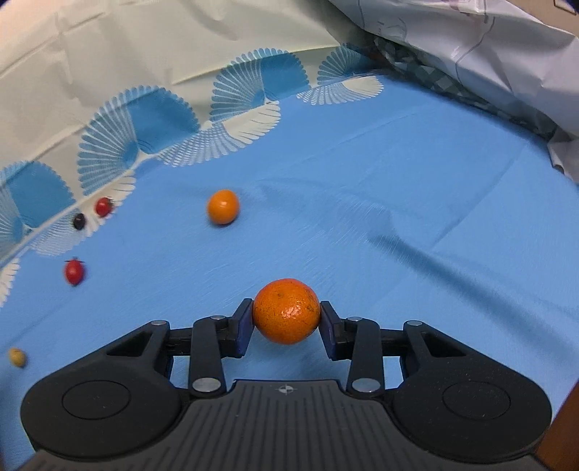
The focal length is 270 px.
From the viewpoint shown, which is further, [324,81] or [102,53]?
[324,81]

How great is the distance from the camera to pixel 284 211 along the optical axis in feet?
0.945

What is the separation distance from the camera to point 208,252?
0.874 ft

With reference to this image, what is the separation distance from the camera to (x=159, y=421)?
0.138ft

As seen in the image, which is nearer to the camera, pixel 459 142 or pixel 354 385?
pixel 354 385

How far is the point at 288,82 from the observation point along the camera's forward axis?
0.559 m

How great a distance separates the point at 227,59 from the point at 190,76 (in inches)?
3.48

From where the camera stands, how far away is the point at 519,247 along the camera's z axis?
0.635 feet

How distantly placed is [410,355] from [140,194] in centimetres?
42.3

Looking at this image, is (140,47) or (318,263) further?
(140,47)

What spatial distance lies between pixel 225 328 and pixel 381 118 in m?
0.447

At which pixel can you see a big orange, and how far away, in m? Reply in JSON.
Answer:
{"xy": [286, 312], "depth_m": 0.122}

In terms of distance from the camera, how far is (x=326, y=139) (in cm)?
38.7

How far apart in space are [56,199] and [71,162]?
79mm

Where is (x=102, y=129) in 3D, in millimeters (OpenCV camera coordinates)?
(-349, -214, 390)

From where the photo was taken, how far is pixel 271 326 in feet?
0.400

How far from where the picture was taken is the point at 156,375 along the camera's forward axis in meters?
0.057

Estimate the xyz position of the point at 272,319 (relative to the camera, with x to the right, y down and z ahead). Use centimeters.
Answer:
(-0.7, 3.5, 12.2)

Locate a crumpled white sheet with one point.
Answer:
(488, 54)
